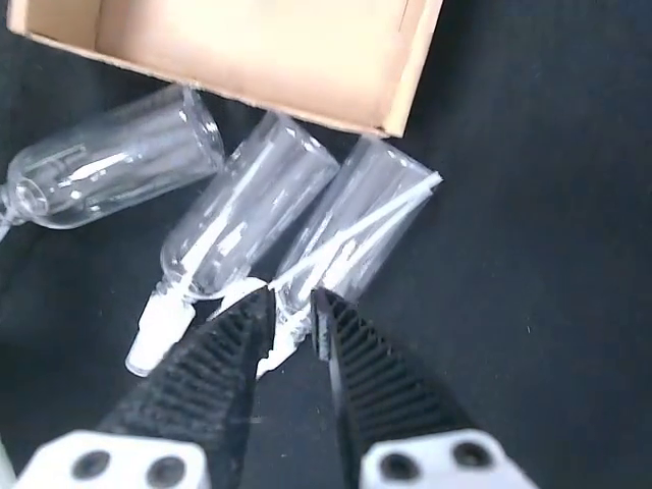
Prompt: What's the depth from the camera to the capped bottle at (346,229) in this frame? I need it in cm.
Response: It's roughly 23.1 centimeters from the lens.

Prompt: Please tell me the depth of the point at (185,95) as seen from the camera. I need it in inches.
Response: Its depth is about 7.9 inches.

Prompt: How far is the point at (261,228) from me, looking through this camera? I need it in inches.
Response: The depth is 8.9 inches.

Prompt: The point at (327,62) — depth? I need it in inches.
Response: The depth is 8.8 inches.

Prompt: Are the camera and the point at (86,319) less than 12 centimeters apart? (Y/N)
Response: N

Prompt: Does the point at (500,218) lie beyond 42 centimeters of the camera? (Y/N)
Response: N

